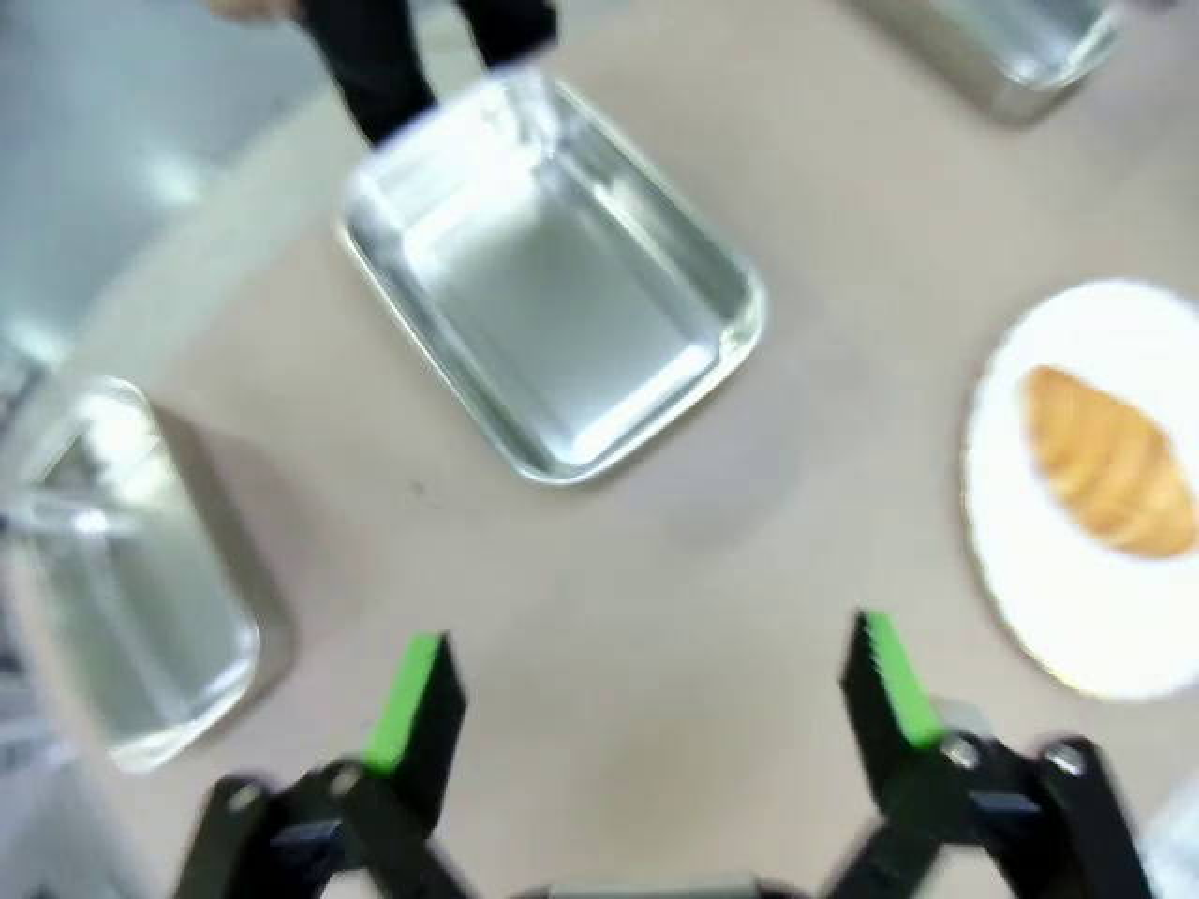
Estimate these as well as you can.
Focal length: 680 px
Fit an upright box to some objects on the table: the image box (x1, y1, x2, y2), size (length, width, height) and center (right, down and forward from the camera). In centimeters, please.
- silver metal tray: [11, 380, 290, 772]; [18.9, 13.9, 5.2]; [-24.9, 6.6, 30.8] cm
- silver metal tray: [343, 69, 766, 483]; [18.3, 13.2, 5.3]; [-2.8, -8.4, 31.0] cm

